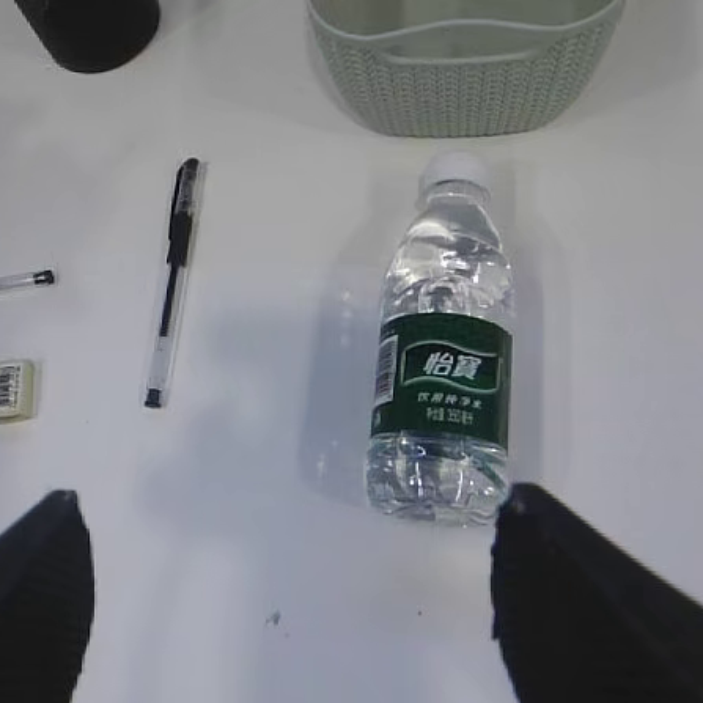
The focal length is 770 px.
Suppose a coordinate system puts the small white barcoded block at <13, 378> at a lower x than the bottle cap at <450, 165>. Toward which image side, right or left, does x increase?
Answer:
right
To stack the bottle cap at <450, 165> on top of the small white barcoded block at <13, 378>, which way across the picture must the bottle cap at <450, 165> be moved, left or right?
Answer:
left
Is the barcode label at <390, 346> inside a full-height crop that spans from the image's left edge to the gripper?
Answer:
no
